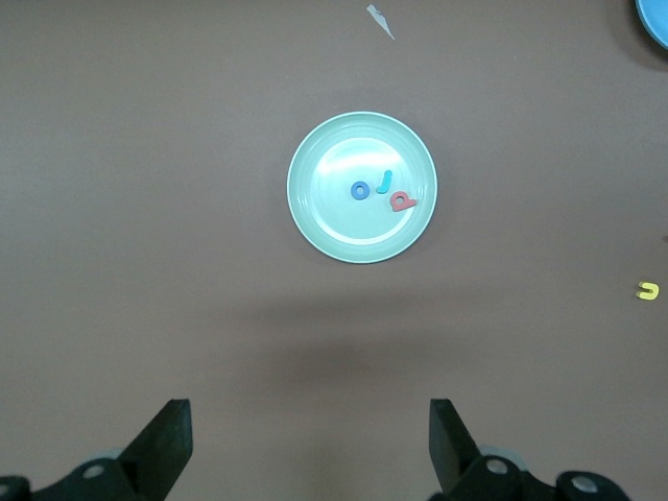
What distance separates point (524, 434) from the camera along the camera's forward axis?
23.34 inches

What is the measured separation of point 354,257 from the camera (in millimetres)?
549

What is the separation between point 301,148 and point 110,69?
288 mm

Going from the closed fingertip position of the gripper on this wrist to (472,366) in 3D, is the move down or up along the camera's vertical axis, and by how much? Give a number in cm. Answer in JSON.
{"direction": "down", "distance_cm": 10.0}

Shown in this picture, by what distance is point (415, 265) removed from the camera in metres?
0.57

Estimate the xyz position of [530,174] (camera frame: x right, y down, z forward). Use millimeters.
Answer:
(263, -109, 548)

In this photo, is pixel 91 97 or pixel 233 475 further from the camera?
pixel 233 475

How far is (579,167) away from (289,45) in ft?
1.39

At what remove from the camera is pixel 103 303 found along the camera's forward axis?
58.9 centimetres

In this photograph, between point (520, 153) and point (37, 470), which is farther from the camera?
point (37, 470)

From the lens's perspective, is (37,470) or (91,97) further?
(37,470)

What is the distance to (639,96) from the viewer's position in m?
0.53

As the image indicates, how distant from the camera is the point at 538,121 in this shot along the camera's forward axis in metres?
0.54

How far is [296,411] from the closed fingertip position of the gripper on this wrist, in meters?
0.47

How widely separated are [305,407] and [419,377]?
0.570 ft

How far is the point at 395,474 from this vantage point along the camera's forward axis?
1.994 ft

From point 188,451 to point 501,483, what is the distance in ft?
0.36

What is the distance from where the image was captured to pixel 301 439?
0.61 metres

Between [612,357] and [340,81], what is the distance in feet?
1.79

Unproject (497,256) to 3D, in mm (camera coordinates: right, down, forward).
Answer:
(223, 2, 563)

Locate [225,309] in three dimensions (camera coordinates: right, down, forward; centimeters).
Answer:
(-16.1, 7.9, 58.4)

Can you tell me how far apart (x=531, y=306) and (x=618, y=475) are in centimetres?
29.2

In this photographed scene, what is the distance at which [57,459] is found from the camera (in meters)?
0.62

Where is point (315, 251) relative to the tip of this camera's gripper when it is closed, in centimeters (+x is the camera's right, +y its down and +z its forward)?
(-2.0, -6.8, 40.5)

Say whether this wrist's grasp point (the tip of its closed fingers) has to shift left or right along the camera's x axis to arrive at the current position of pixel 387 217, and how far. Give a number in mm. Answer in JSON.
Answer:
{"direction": "right", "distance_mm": 79}
